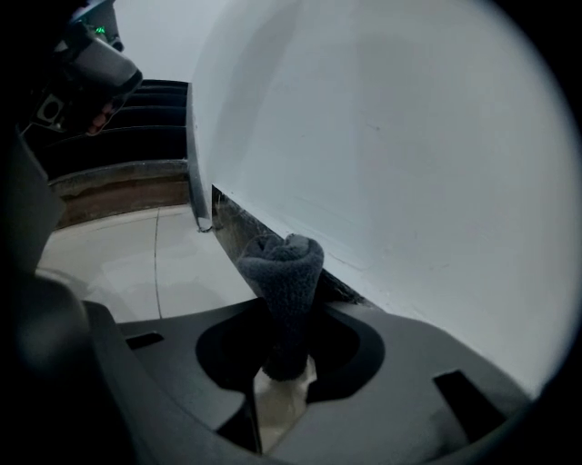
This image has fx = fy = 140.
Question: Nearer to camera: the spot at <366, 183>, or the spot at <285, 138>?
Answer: spot at <366, 183>

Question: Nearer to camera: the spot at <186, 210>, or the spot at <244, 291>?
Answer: spot at <244, 291>

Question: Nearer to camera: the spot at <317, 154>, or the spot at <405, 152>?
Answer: spot at <405, 152>

